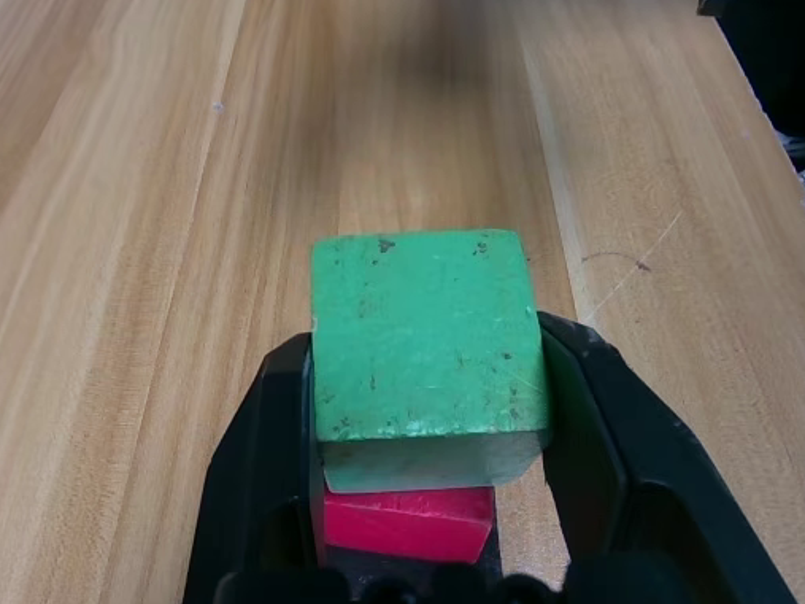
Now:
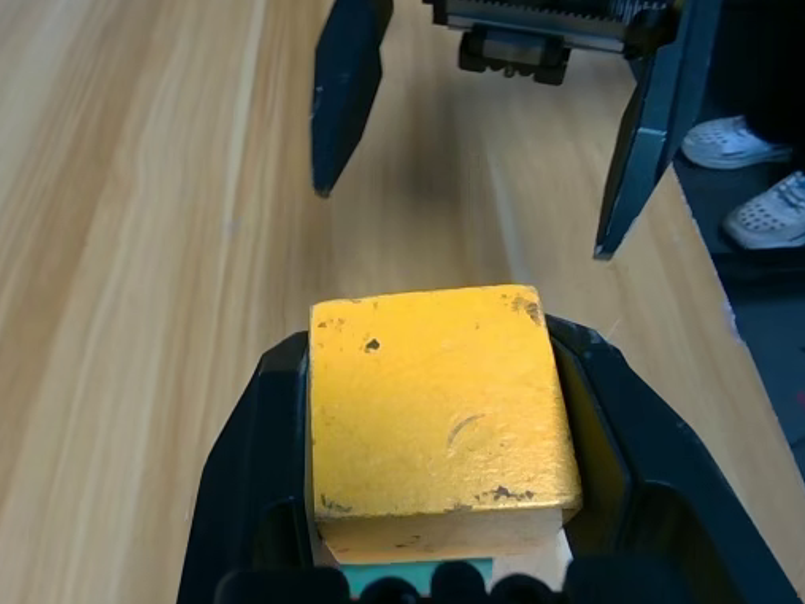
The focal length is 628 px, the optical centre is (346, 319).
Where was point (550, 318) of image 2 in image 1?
on the gripper
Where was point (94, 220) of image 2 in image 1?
[60, 100]
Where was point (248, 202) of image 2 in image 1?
[240, 85]
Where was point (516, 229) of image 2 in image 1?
[554, 119]
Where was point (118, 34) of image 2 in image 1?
out of view
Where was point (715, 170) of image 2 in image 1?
hidden
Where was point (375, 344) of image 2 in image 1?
moved
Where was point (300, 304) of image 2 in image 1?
[296, 190]
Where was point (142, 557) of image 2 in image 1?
[80, 466]
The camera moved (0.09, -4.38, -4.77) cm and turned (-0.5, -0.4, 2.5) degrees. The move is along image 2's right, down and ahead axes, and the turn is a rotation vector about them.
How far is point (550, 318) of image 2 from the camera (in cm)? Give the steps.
Same point in image 1: it moves with the camera, so can't triangulate
Depth ~ 11.4 cm
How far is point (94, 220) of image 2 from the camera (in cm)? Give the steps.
Same point in image 1: (60, 100)
Lens distortion: small
With the camera's turn undone = (60, 100) rotated by (0.5, 0.4, -2.5) degrees = (55, 107)
Disparity in y = 107 - 220 = -113 px
Pixels from centre = 107 - 319 = -212 px
Depth = (focal length * move down - pixels from centre * move ahead) / disparity = (628 * (-4.38) - (-212) * (-4.77)) / (-113) = (-2750.64 - 1011.24) / (-113) = -3761.88 / (-113) = 33.3 cm
